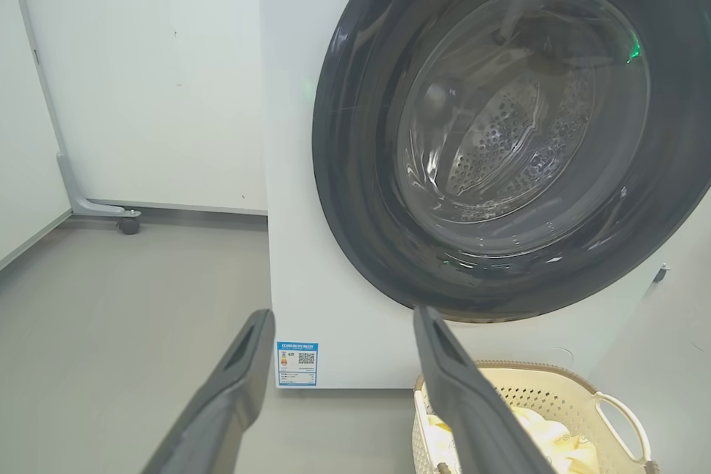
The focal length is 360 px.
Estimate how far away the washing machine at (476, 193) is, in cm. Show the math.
Actual size ≈ 49.5 cm
Edges: (267, 193), (704, 193)
Size in the image = 704 − 267 = 437 px
Distance = focal length × actual size / size in the image = 360 × 49.5 / 437 = 40.8 cm
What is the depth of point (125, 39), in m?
0.814
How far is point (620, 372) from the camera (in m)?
0.733
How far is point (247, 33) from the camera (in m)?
0.818
